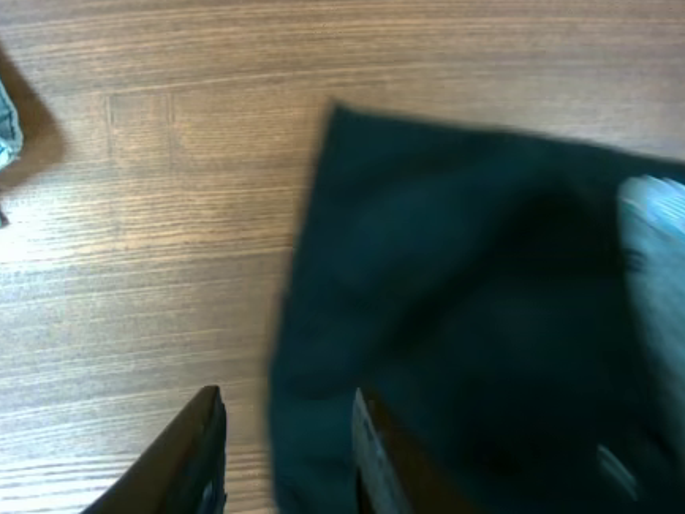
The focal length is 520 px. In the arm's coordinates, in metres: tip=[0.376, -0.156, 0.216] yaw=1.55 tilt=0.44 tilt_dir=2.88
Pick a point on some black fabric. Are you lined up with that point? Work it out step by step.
Black fabric: pixel (456, 306)
Going straight down, the gripper lands at: (250, 275)
Gap right in the picture ≈ 0.131 m
Gap up in the picture ≈ -0.020 m
Picture right, in the arm's axes = (cos(yaw), sin(yaw)) = (cos(1.55), sin(1.55)) = (0.021, 1.000)
Picture up, in the arm's axes = (-sin(yaw), cos(yaw)) = (-1.000, 0.021)
Move = gap right × picture right + gap up × picture up = 0.131 × (0.021, 1.000) + (-0.020) × (-1.000, 0.021) = (0.023, 0.131) m
Target = tip + move = (0.376, -0.156) + (0.023, 0.131) = (0.399, -0.025) m
Length of the move = √(0.023² + 0.131²) = 0.133 m
Lined up (within 0.02 m)? 0.133 ≥ 0.02, so no
